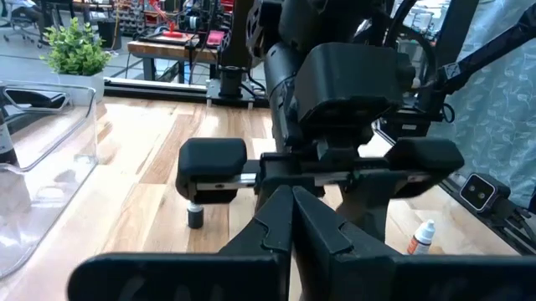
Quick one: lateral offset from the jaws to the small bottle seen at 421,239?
Right: 158 millimeters.

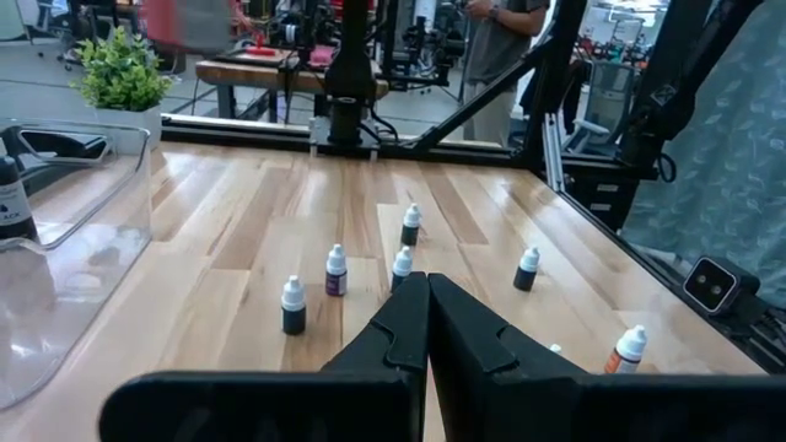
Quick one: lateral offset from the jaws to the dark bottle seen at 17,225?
Left: 359 millimeters.

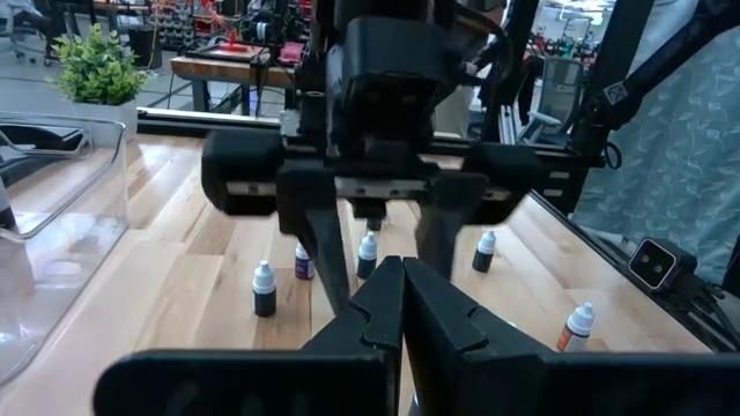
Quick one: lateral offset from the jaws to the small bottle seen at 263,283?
Left: 99 millimeters.

